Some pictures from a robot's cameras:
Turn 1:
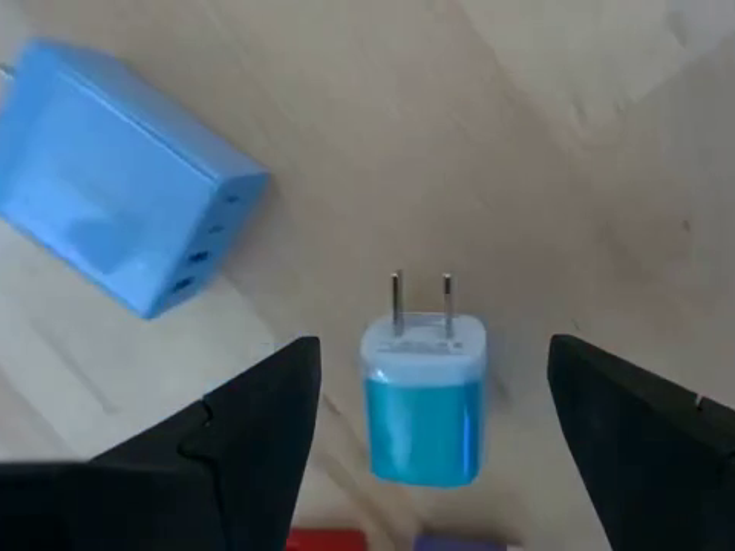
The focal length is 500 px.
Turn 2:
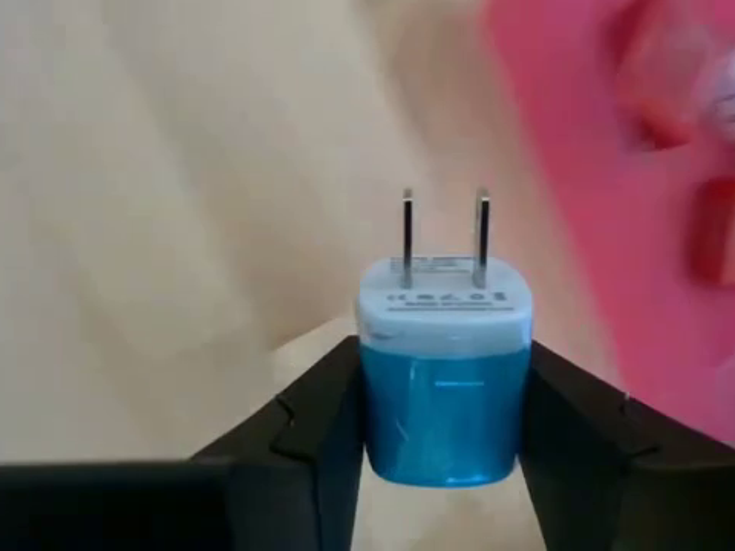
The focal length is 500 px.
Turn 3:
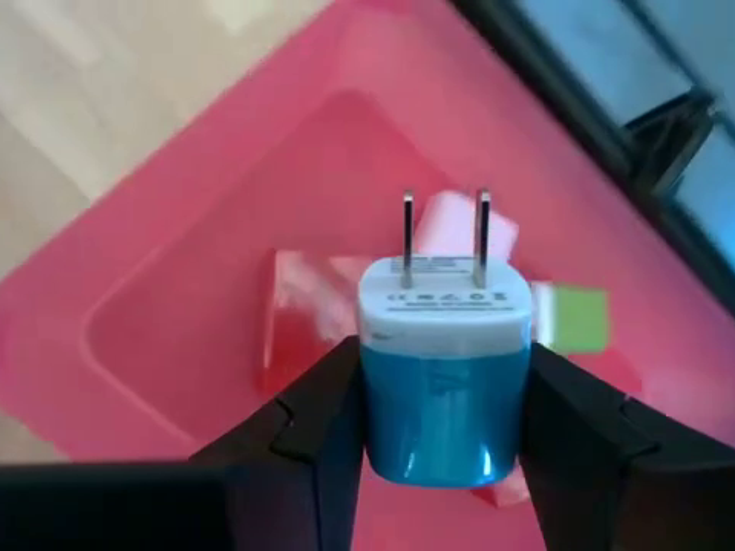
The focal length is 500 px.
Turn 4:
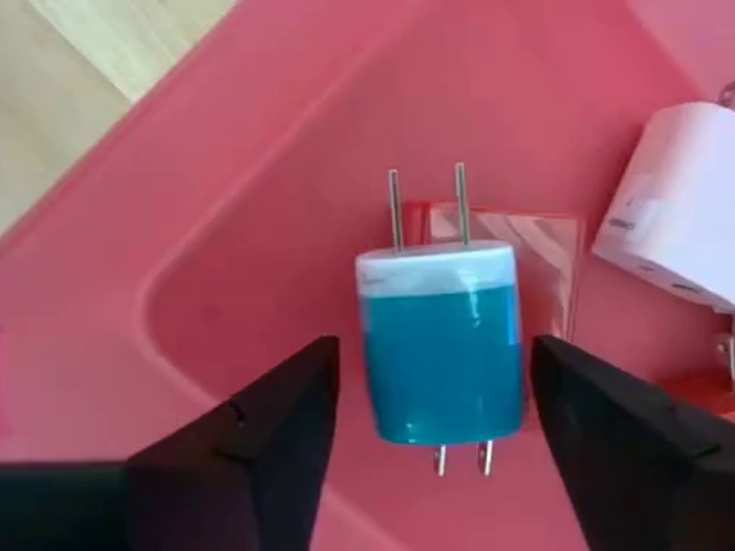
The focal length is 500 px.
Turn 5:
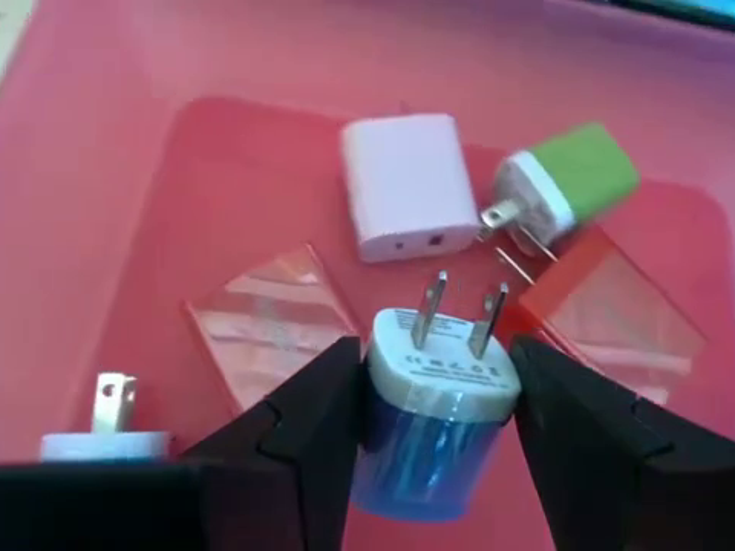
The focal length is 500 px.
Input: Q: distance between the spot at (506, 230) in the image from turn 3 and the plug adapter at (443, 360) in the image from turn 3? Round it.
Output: Somewhere around 6in.
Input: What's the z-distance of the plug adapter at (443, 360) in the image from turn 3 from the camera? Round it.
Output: 3in from the camera.
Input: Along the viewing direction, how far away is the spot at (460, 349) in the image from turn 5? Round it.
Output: About 4in from the camera.
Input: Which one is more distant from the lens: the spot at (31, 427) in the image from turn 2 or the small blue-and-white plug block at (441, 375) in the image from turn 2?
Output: The spot at (31, 427) in the image from turn 2 is deeper.
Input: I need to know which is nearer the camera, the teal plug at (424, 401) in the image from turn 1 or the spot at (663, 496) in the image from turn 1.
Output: Should be the spot at (663, 496) in the image from turn 1.
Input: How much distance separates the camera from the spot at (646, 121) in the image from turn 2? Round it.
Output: Roughly 9in from the viewpoint.
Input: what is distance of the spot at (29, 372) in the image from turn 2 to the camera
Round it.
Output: Somewhere near 7in.
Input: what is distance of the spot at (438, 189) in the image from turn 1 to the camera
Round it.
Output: Roughly 5in from the viewpoint.
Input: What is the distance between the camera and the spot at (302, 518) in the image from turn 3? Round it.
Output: I'd estimate 2in.
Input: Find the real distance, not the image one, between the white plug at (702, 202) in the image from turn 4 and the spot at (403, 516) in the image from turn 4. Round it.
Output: My estimate is 5in.
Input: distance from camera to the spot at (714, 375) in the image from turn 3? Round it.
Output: Its depth is about 10in.
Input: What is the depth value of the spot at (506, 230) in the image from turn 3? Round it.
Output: 9in or so.
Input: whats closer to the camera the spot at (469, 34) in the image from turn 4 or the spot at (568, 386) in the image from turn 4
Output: That's the spot at (568, 386) in the image from turn 4.
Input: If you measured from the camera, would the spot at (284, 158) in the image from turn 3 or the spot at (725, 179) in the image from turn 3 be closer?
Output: Pretty sure it's the spot at (284, 158) in the image from turn 3.
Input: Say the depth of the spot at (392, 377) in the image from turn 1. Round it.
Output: It's roughly 4in from the lens.
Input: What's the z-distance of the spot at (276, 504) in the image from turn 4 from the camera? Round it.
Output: 3in or so.
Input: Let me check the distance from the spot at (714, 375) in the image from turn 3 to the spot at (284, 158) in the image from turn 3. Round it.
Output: About 10in, straight-line.
